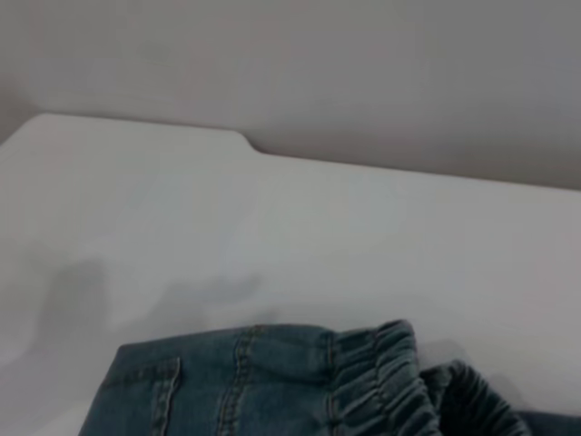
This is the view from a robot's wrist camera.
**How far away from the viewer does the spot at pixel (23, 34) sit?
1. 26 centimeters
2. 57 centimeters**
2. 57 centimeters

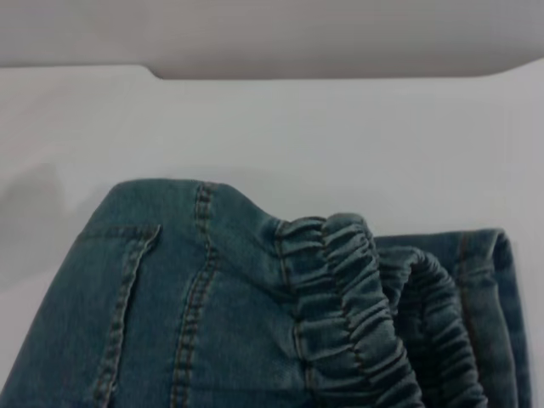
**How far away from the viewer does the spot at pixel (505, 133) sit?
1. 54 centimeters
2. 33 centimeters**
2. 33 centimeters

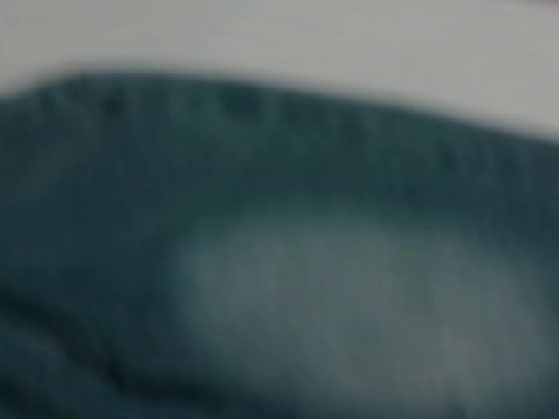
**How far away from the viewer does the spot at pixel (210, 96) sit?
1. 175 centimeters
2. 54 centimeters
3. 97 centimeters
4. 317 centimeters**
2. 54 centimeters

